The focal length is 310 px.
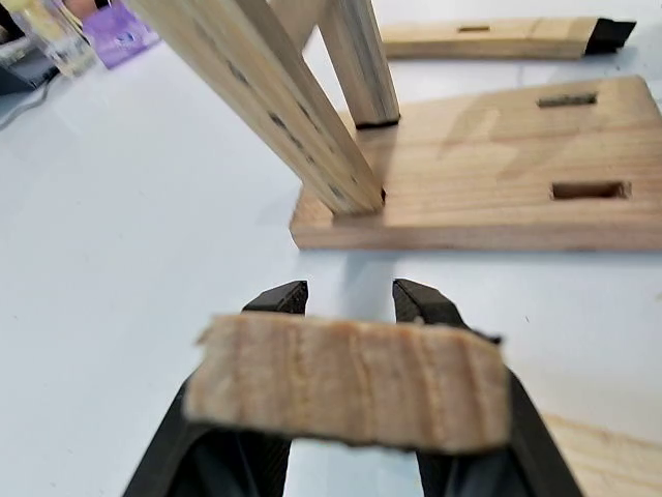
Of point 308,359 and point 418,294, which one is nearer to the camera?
point 308,359

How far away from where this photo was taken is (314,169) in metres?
0.167

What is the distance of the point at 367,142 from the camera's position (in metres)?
0.251

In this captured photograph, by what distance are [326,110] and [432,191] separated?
92 millimetres

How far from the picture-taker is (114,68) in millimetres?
636

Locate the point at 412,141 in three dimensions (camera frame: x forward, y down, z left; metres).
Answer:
(0.237, -0.096, -0.055)

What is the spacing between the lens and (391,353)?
54mm

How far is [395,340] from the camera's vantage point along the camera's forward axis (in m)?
0.055

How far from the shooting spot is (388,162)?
0.762 ft

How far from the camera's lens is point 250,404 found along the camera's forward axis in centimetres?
5.4

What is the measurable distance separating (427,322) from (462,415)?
0.069 feet

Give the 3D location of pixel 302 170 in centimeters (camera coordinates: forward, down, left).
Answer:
(16.9, -5.3, 2.0)

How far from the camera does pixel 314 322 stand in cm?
5.9

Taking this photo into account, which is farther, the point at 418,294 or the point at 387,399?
the point at 418,294

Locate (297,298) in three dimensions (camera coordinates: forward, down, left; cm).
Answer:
(9.8, 1.0, 1.3)

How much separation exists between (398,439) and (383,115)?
24.8cm

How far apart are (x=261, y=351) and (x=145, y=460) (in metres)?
0.025

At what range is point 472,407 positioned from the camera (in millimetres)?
53
